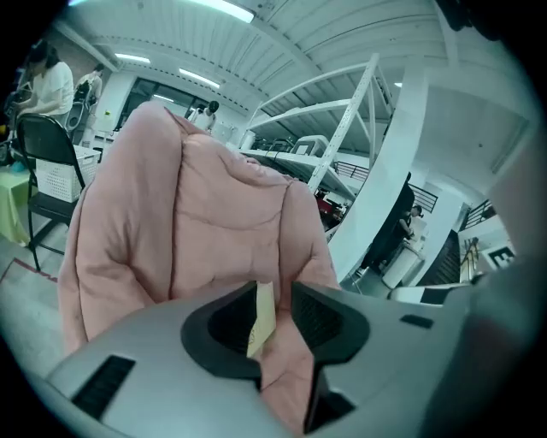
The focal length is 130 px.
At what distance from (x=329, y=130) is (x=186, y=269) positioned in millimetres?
1340

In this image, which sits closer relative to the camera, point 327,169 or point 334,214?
point 327,169

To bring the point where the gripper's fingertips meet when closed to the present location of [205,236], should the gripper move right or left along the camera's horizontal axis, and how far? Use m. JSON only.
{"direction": "left", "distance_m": 0.174}

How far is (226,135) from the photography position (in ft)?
13.484

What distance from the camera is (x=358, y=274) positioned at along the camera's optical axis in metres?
1.575

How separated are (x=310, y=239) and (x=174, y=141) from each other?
0.488 m

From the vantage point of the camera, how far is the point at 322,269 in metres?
0.415

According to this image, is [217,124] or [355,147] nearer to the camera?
[355,147]

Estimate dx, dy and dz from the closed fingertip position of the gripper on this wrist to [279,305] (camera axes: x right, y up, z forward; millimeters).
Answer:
(16, -264, 307)

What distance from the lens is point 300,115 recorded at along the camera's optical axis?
900mm

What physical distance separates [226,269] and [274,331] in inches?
10.33

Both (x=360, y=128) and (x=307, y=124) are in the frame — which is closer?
(x=360, y=128)

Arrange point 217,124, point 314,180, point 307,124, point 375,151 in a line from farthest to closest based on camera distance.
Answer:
point 217,124, point 307,124, point 375,151, point 314,180

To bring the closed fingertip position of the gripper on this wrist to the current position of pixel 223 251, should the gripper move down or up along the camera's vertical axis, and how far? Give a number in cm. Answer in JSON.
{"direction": "down", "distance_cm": 3.6}

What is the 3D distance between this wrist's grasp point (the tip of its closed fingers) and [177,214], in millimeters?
261

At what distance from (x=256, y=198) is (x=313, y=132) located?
1.228 metres

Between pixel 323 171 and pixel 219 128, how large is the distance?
192.12 inches

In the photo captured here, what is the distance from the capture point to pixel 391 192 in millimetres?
745

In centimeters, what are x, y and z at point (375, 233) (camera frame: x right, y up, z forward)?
(78.9, -11.8, 84.1)

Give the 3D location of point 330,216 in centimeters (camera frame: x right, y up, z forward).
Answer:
(73.6, 2.4, 158.5)

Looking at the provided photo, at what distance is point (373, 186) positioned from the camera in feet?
2.570

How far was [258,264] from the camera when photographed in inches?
15.71

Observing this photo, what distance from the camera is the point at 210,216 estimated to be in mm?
299

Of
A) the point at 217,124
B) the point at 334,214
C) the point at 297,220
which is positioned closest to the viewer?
the point at 297,220

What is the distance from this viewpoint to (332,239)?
938 millimetres

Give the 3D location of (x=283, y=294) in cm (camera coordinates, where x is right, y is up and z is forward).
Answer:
(3.7, -27.8, 43.0)

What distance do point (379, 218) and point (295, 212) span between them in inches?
31.08
